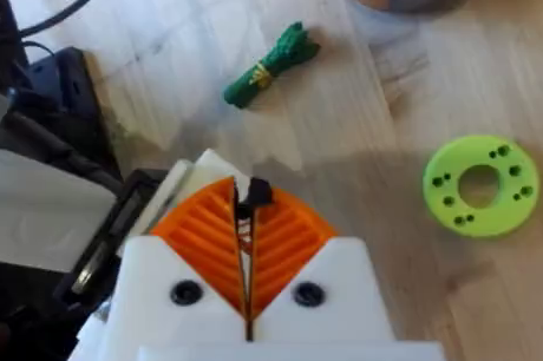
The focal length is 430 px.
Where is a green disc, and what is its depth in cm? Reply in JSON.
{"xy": [473, 151], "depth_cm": 37.7}
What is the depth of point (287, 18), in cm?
43.5
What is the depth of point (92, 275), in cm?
26.0
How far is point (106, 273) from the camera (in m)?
0.266
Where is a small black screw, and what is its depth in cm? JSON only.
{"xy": [188, 289], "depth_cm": 13.4}
